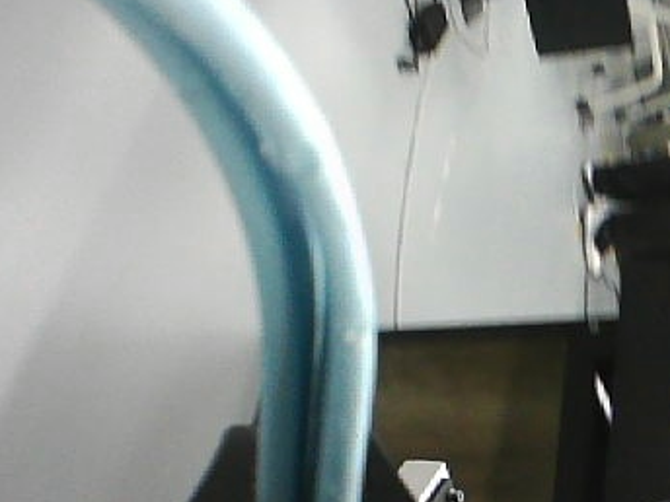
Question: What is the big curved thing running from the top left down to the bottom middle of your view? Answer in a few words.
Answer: A light blue, grooved curved strip

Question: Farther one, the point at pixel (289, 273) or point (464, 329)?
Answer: point (464, 329)

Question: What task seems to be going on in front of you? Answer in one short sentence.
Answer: The task isn't clear from this view, which shows a blue curved piece close to the camera above a pale surface with equipment and cables.

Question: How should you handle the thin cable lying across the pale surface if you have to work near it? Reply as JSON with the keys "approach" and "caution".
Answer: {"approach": "Move slowly around the cable, or lift it gently aside if it is in the way", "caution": "Do not snag it or pull on it, as it may be attached to equipment"}

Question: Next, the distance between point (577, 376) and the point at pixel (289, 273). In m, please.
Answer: 1.74 m

